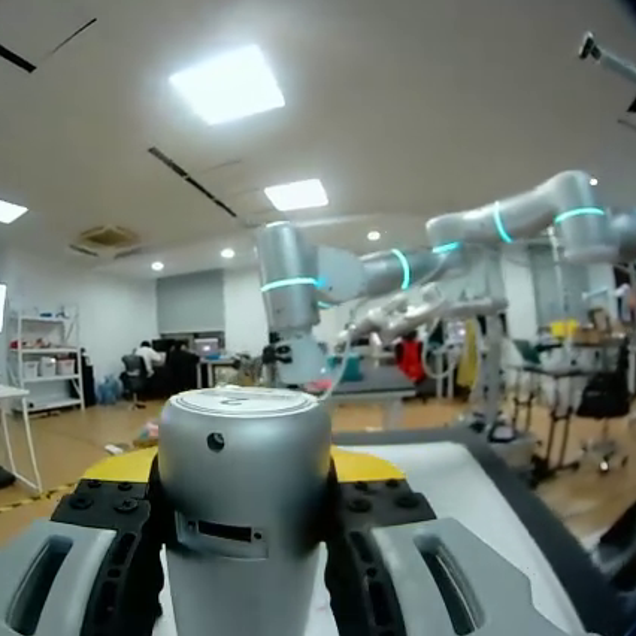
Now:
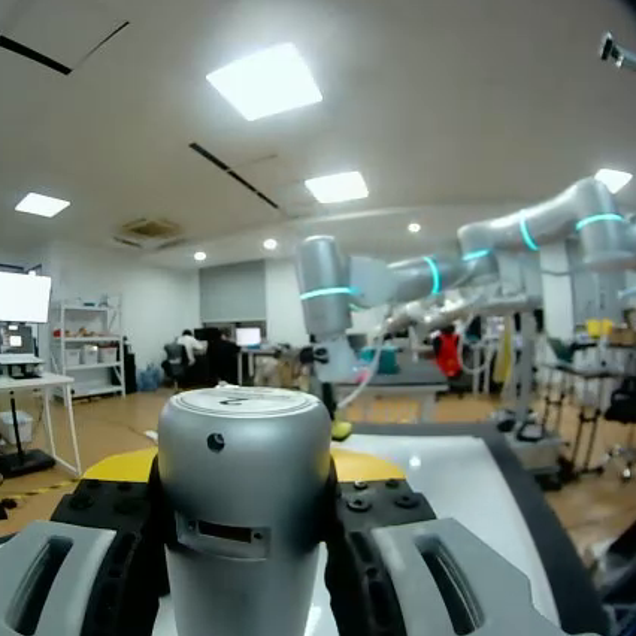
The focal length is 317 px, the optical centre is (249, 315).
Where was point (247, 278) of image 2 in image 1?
[204, 288]
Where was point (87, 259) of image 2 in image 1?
[44, 268]
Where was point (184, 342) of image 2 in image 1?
[142, 353]
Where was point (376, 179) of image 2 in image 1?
[336, 187]
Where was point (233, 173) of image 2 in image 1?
[192, 180]
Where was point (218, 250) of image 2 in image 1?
[176, 259]
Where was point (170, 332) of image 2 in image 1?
[128, 343]
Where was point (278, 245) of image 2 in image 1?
[235, 254]
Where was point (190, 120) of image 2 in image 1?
[151, 123]
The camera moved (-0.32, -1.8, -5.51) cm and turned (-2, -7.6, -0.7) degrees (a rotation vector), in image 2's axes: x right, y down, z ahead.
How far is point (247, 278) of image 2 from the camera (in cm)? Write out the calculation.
In image 1: (204, 288)
Lens distortion: small
Corrected for the turn = (204, 288) rotated by (2, 7.6, 0.7) degrees = (247, 277)
Parallax in y = 277 - 278 = -1 px, too small to triangulate
Depth by eye: about 566.3 cm
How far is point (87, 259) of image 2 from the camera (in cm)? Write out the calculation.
In image 1: (44, 268)
Lens distortion: too large to triangulate
Depth by eye: about 477.1 cm
